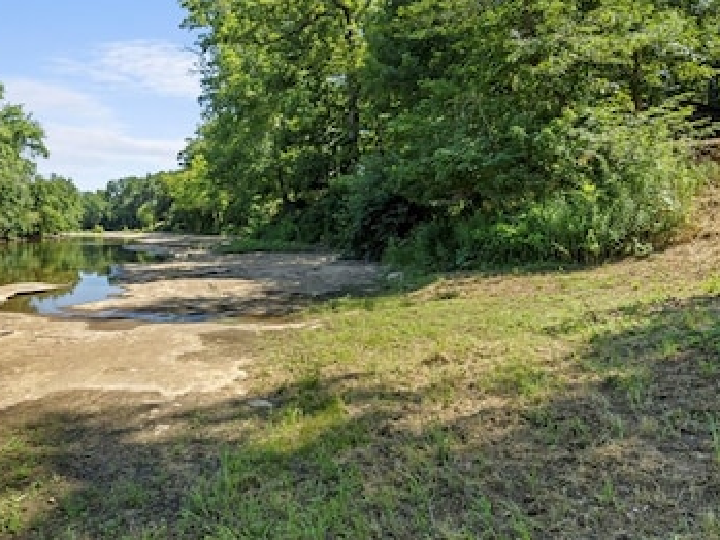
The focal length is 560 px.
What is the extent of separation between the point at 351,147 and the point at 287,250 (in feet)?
14.1

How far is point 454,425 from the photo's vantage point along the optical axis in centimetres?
342

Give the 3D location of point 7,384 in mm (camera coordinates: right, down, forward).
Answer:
(-3264, 1064, 4749)

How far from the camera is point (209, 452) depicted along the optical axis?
133 inches

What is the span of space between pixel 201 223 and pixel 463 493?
53997mm

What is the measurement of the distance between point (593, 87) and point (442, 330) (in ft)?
21.1

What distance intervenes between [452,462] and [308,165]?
772 inches

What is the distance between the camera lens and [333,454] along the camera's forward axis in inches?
127

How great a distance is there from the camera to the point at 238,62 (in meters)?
22.0

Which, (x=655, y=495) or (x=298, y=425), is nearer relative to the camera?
(x=655, y=495)

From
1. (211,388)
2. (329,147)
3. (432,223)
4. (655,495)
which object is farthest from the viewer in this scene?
(329,147)

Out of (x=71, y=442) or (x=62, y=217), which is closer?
(x=71, y=442)

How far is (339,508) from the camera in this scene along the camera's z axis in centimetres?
265

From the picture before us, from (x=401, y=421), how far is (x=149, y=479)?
5.02ft

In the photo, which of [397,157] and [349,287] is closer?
[349,287]

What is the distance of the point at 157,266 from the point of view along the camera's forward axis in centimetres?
1723

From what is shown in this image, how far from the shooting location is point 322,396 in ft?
13.7

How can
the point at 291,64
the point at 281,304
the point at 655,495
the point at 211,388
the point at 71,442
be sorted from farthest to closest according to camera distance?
1. the point at 291,64
2. the point at 281,304
3. the point at 211,388
4. the point at 71,442
5. the point at 655,495

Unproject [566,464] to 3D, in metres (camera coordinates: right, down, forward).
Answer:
(0.91, 0.89, 2.83)

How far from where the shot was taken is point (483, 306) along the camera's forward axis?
6515 millimetres

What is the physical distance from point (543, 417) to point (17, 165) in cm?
4016

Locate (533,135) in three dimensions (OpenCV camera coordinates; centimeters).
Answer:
(270, -221, 954)

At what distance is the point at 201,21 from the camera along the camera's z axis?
830 inches
